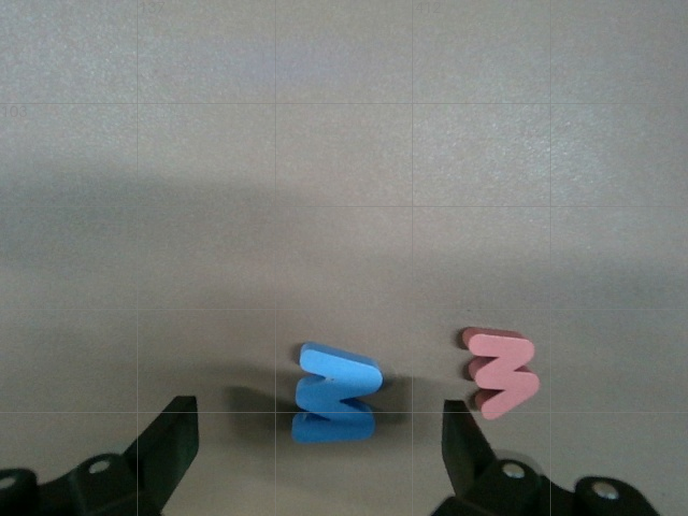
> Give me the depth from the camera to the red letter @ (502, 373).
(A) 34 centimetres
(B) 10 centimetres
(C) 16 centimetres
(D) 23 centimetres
C
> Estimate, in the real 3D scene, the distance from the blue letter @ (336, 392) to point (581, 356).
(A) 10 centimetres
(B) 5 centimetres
A
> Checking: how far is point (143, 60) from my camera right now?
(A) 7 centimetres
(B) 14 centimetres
B
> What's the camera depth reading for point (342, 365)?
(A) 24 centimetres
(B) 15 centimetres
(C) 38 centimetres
B
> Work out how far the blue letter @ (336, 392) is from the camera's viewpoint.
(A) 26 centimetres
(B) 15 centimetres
B
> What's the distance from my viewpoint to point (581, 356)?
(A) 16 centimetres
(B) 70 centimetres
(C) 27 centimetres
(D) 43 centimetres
A
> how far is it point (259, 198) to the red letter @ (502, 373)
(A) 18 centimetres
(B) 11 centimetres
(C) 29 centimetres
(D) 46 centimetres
B
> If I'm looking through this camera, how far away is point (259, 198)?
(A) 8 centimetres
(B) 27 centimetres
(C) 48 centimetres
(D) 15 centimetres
D
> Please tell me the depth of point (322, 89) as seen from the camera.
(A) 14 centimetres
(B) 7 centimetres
A
